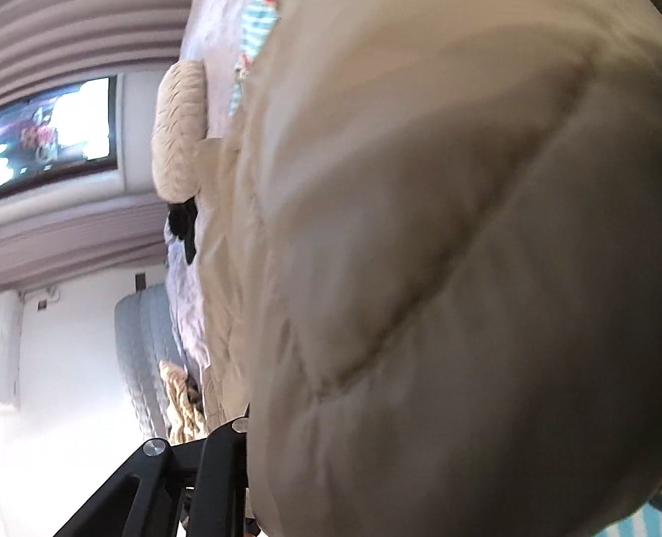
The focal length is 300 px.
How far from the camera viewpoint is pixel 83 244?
160.2cm

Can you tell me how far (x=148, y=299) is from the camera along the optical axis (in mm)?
1658

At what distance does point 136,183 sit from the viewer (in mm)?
1684

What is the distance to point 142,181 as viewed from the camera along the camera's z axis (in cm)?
170.2

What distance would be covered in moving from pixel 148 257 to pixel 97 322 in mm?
735

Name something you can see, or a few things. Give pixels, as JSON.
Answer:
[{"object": "window", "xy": [43, 135]}]

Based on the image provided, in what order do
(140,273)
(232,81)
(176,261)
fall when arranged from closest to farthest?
(232,81)
(176,261)
(140,273)

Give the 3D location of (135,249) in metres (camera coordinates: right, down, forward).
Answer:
(-1.583, -0.189, 2.019)

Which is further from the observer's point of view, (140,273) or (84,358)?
(140,273)

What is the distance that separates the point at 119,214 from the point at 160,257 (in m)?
0.640

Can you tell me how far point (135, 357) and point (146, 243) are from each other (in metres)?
1.052

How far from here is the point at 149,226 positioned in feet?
6.043

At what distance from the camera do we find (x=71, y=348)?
1.383 meters

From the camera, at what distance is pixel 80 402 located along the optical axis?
3.915 feet

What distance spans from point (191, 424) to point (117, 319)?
108.4 cm

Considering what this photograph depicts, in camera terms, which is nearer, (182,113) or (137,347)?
(182,113)

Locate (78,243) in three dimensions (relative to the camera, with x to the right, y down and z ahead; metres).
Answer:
(-1.835, -0.239, 1.566)

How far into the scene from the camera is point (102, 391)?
130.6cm
